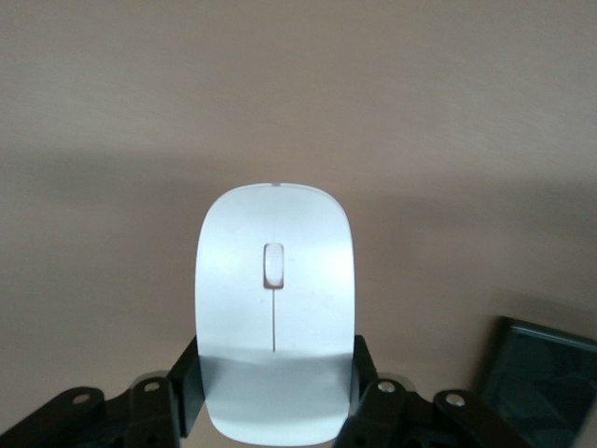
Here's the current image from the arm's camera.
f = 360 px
Operator: Give me the range from the camera to the mouse located at (276, 308).
Robot: Approximately 5.2 in
Operator: Is the point at (332, 182) located more distant from the camera compared to the point at (265, 214)?
Robot: Yes
Operator: Depth estimate for the point at (288, 347), please.
Robot: Approximately 5.3 in
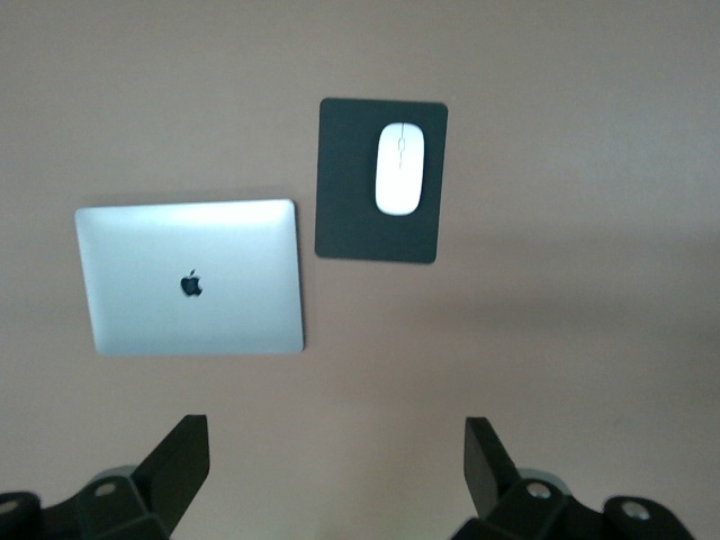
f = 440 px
Operator: Give me the range from the camera to the white mouse located at (399, 168).
Robot: Approximately 21.5 in
Operator: Depth estimate for the shut silver laptop located at (192, 276), please.
Robot: Approximately 23.5 in
